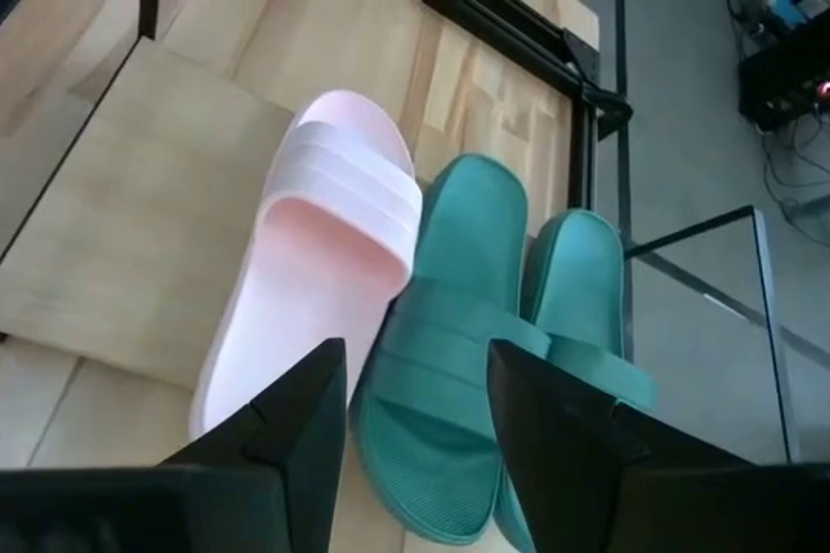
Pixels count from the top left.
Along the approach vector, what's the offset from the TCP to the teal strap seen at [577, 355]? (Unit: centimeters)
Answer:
Roughly 18 cm ahead of the tips.
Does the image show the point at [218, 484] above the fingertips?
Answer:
No.
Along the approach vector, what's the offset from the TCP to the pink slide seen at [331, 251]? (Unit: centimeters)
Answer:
Roughly 19 cm ahead of the tips.
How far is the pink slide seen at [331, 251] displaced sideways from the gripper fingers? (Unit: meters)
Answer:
That's 0.04 m left.
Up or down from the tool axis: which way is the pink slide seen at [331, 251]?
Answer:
The gripper should go down.
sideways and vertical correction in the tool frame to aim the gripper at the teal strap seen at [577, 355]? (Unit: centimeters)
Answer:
Go 11 cm right and 10 cm down.
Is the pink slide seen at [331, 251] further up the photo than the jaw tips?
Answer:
Yes.
